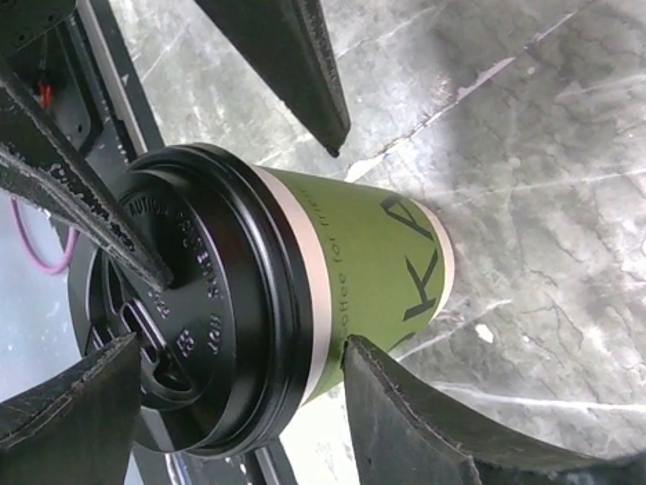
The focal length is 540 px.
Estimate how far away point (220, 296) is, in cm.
12.8
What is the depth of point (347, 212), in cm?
16.2
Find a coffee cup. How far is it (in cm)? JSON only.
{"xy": [289, 261], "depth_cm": 13.2}
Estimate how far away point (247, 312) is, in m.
0.127
